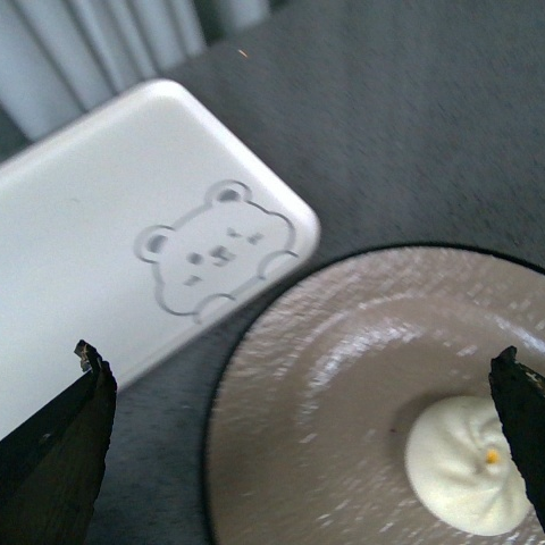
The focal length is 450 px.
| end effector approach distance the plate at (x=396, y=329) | 5.0 inches. |
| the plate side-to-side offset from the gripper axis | Right 2.7 inches. |
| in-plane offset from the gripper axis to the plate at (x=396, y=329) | Right 2.7 inches and down 3.3 inches. |
